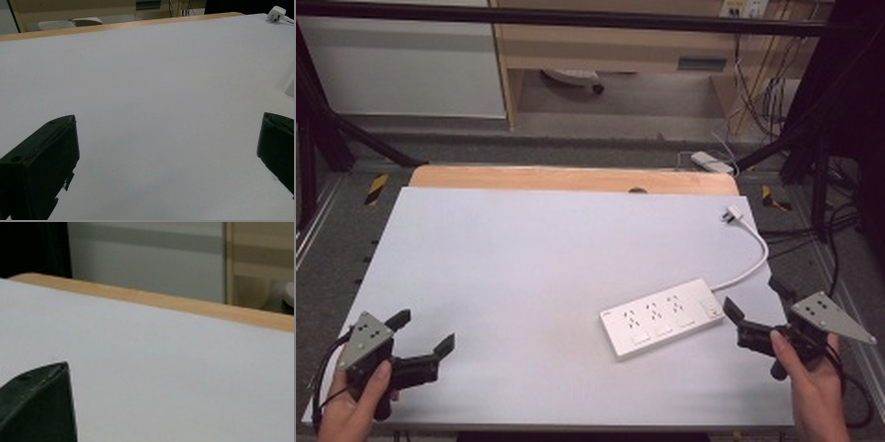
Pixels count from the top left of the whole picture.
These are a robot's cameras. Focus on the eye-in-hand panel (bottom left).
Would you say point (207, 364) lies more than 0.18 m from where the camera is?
yes

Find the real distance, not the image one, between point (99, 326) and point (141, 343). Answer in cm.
8.3 cm

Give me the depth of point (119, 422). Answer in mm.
324 mm

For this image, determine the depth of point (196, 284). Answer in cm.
167.4 cm

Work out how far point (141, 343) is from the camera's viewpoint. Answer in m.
0.454 m

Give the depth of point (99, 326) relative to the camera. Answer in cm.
51.2 cm

